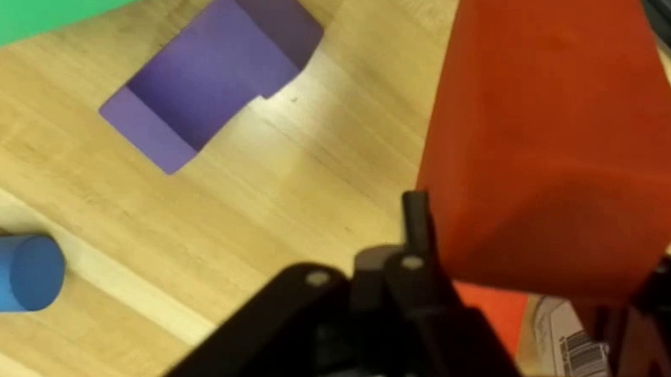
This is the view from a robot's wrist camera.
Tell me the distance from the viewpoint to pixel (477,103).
~4.0 in

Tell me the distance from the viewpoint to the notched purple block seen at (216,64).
~8.8 in

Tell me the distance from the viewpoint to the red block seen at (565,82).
~4.2 in

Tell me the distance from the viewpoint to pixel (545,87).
~4.1 in

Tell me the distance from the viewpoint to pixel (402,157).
~10.6 in

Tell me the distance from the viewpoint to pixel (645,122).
~3.9 in

